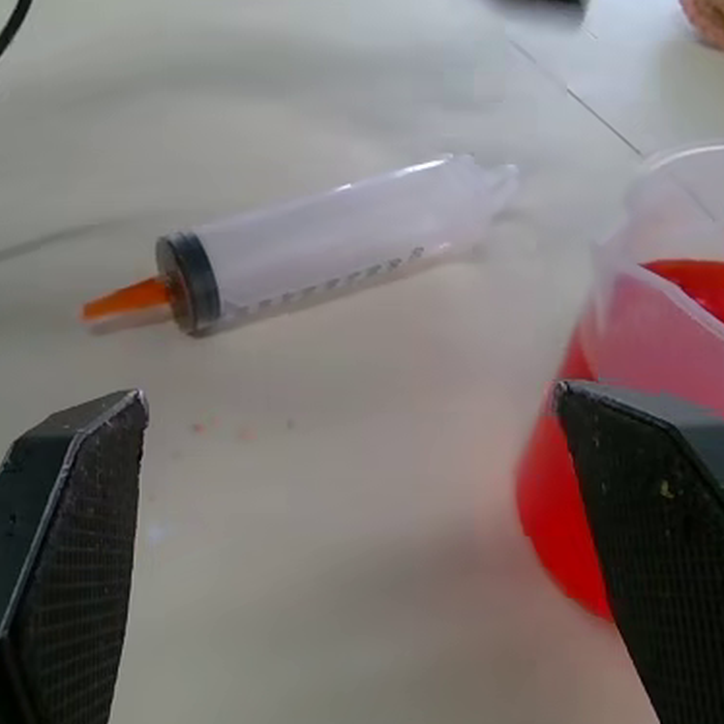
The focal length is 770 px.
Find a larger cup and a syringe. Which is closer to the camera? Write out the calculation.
Larger cup: at (690, 215), depth ≈ 20.8 cm
Syringe: at (256, 264), depth ≈ 27.7 cm
Depths: 20.8 < 27.7
Answer: larger cup
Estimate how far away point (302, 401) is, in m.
0.25
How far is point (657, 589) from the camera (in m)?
0.08
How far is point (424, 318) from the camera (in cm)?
28.3
